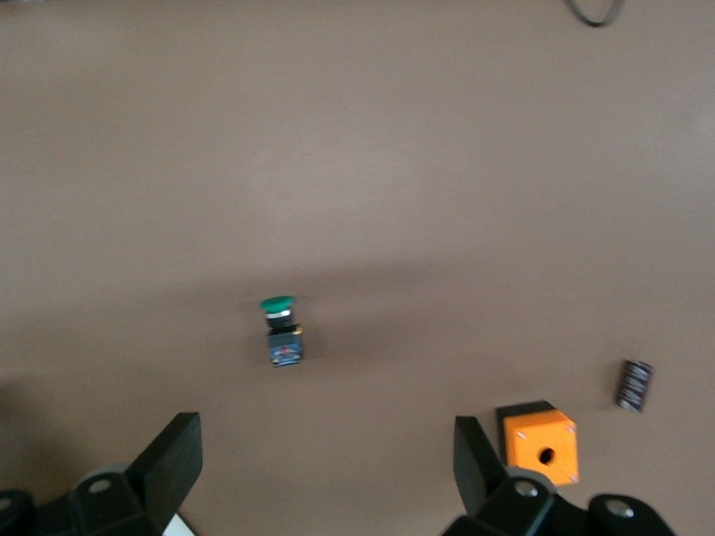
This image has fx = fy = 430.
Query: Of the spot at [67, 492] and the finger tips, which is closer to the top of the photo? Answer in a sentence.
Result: The finger tips are nearer the top of the photo than the spot at [67, 492].
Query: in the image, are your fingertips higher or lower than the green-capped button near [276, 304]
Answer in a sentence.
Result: The fingertips are lower in the image.
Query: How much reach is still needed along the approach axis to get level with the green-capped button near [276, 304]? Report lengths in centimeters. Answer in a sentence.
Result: The along-axis distance from the fingertips to the green-capped button near [276, 304] works out to 34.0 cm.
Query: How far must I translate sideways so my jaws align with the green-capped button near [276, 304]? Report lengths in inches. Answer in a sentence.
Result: The left/right gap between the gripper fingers and the green-capped button near [276, 304] measures 3.3 in to the left.
